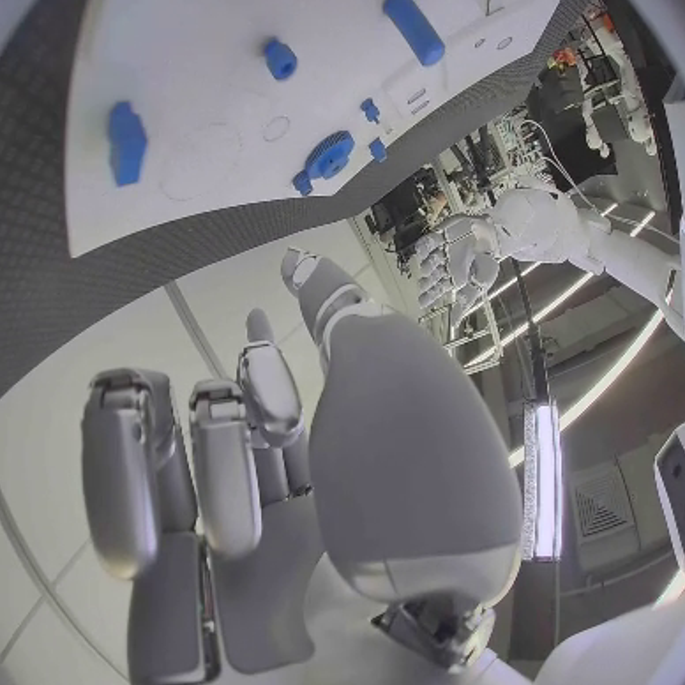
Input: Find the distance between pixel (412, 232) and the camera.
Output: about 188.1cm
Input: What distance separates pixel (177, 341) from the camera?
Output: about 76.2cm
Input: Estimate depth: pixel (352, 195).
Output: about 52.1cm
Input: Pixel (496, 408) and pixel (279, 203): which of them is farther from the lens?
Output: pixel (496, 408)
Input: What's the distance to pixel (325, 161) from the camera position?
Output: about 24.1cm
